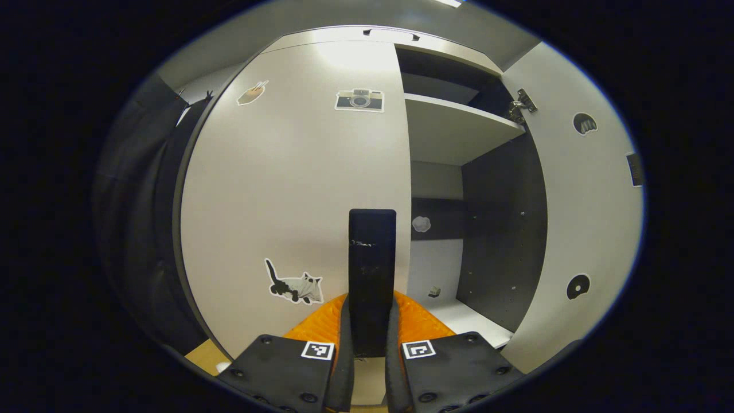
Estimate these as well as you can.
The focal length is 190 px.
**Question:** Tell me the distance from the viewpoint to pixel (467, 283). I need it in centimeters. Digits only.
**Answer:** 41.5

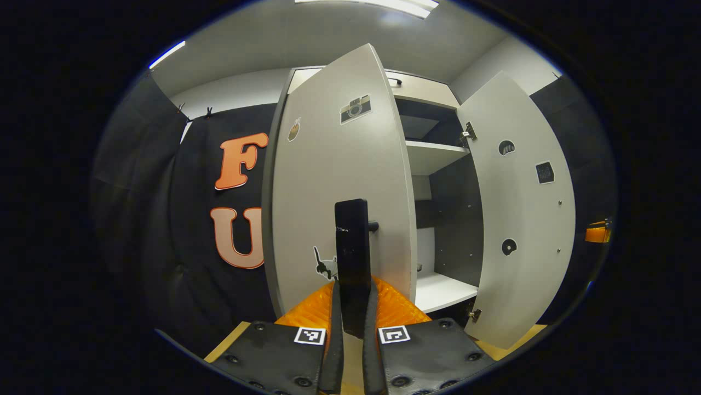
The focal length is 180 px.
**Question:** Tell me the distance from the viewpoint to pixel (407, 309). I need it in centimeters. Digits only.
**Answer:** 7.0

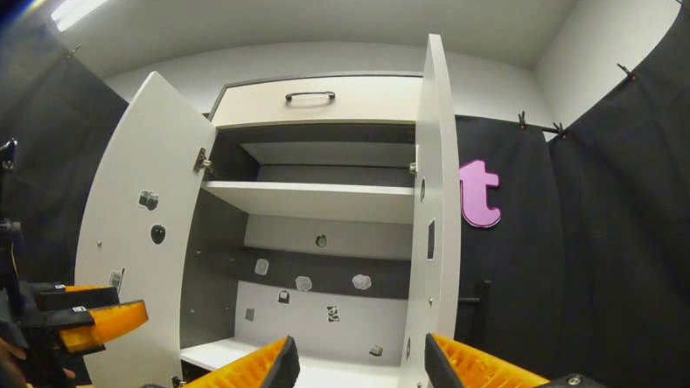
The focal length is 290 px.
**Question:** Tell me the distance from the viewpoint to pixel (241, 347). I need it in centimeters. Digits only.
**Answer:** 60.9

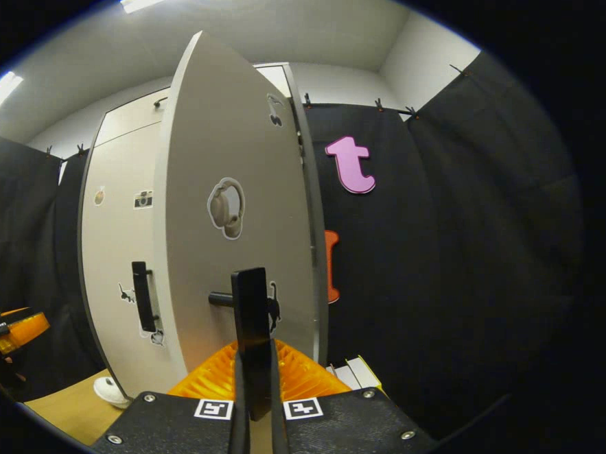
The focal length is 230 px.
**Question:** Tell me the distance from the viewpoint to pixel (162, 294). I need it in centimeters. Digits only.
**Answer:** 12.5

